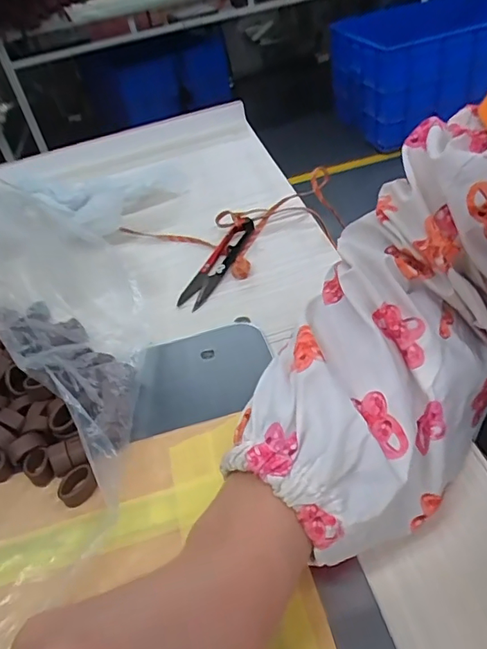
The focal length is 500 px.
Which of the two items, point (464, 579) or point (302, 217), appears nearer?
point (464, 579)

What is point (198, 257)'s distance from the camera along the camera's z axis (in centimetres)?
42.2

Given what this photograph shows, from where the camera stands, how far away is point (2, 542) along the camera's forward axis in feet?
0.839

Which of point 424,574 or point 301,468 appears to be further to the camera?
point 424,574

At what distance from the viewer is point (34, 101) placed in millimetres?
2398

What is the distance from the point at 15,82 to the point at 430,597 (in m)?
2.627

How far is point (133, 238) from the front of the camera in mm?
453

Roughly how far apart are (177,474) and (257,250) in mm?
207

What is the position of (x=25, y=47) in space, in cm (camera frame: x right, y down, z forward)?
(-90.4, -114.6, 209.1)

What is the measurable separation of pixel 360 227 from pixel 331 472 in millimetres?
147

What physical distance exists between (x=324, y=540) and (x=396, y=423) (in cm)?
5.5

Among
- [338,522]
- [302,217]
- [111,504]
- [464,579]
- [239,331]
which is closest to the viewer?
[338,522]

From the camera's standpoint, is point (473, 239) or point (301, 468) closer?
point (301, 468)

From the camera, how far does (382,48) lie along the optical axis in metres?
2.367

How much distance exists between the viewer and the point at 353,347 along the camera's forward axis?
22.9cm

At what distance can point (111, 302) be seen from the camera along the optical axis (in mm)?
378

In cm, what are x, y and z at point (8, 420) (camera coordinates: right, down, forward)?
(-14.0, 5.7, 30.0)

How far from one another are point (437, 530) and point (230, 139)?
0.476m

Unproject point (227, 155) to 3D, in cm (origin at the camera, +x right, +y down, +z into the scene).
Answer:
(-1.7, -18.3, 54.7)

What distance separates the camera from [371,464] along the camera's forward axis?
19.5cm

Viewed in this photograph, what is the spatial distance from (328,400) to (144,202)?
0.361 metres

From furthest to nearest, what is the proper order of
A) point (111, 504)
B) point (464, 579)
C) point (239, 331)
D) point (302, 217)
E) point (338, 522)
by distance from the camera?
point (302, 217)
point (239, 331)
point (111, 504)
point (464, 579)
point (338, 522)

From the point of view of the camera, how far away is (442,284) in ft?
0.761
